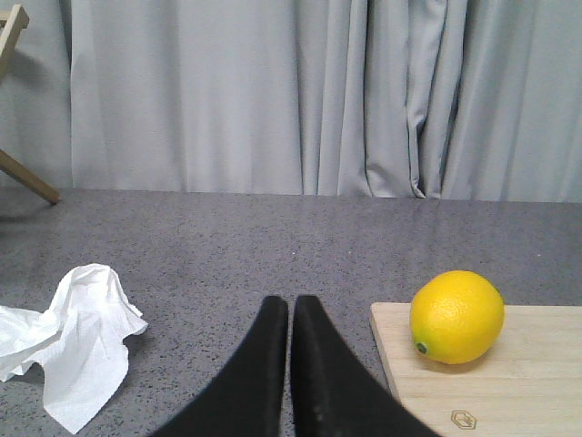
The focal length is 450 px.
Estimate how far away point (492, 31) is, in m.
0.651
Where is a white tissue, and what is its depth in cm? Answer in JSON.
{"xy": [75, 339], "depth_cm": 36.3}
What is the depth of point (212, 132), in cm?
72.1
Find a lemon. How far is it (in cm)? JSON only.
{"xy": [457, 311], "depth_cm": 34.5}
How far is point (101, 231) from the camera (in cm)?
60.4
